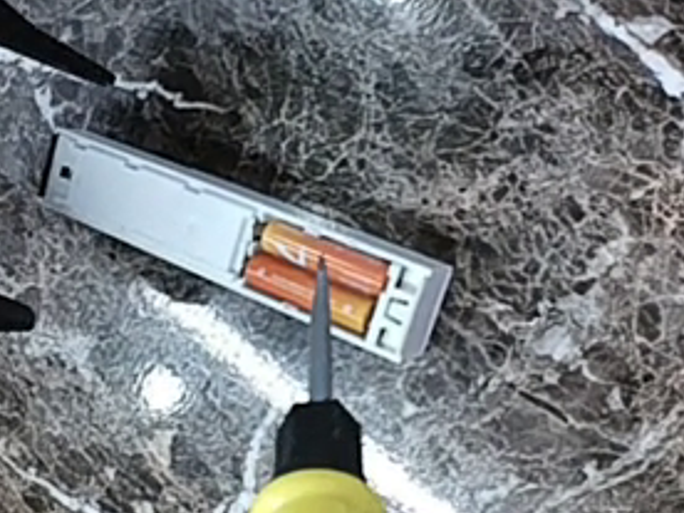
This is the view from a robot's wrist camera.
Q: How far away from the viewer does pixel 382,444 sit (inches)? Digits only.
A: 10.6
Q: how far away is pixel 665,501 from the camera in this shot
[inches] Digits only.
A: 9.1
Q: delta depth pixel 23,70 vs pixel 643,459 (inches)? Digits only.
A: 3.9
Q: Could you estimate how far pixel 496,100 is from the camera (inches)? Digits only.
A: 9.9
Q: Camera-to-pixel 239,395 range (inches)? Digits only.
A: 11.5
